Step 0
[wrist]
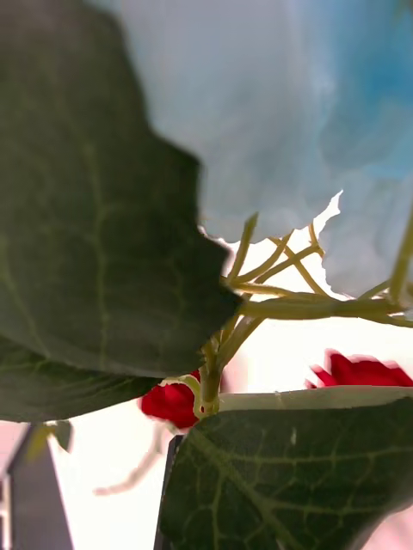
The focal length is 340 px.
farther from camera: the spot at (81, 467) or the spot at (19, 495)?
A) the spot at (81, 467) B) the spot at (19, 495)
B
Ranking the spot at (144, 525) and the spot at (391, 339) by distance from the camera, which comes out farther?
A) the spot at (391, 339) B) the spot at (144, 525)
B
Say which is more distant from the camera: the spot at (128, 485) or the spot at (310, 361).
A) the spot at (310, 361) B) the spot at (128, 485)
B
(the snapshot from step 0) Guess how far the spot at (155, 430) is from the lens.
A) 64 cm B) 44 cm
B
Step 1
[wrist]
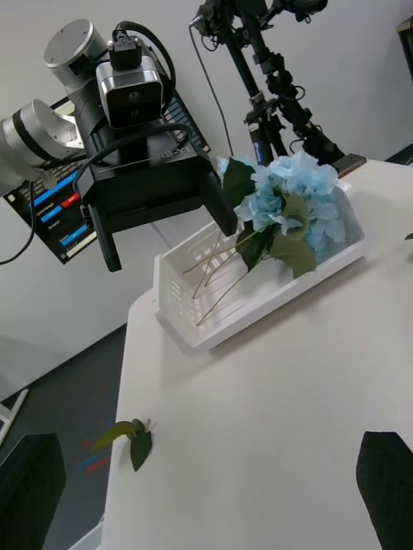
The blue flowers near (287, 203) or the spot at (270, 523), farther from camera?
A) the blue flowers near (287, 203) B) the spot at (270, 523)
A
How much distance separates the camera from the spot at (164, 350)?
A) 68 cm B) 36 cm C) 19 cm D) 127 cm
A
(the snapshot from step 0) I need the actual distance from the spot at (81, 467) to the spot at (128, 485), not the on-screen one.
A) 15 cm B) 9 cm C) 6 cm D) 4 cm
A
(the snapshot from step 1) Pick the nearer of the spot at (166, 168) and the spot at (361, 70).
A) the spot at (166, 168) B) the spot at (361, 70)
A
